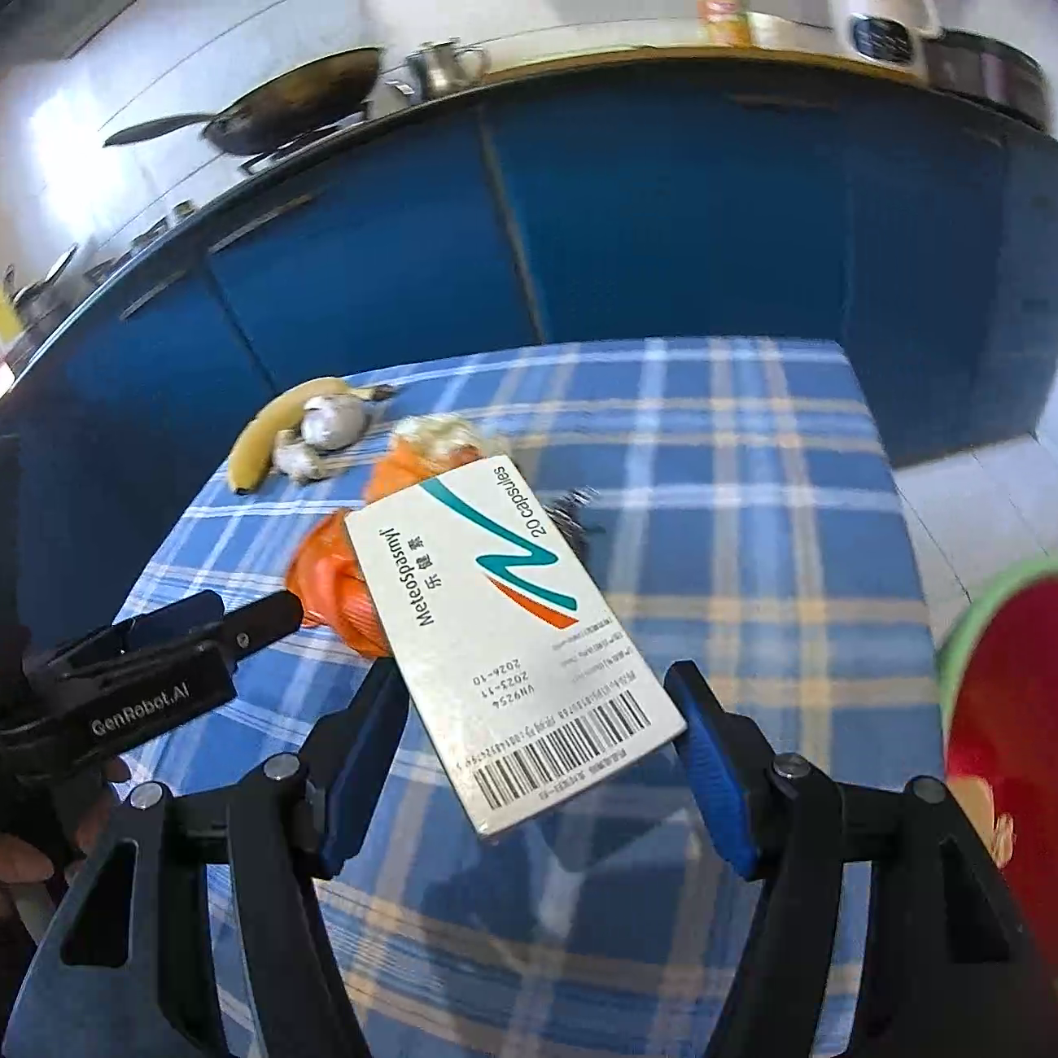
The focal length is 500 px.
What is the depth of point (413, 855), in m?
0.16
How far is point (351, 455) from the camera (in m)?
0.36
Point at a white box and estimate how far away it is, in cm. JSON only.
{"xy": [533, 696], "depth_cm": 9.9}
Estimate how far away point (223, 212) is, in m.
0.42
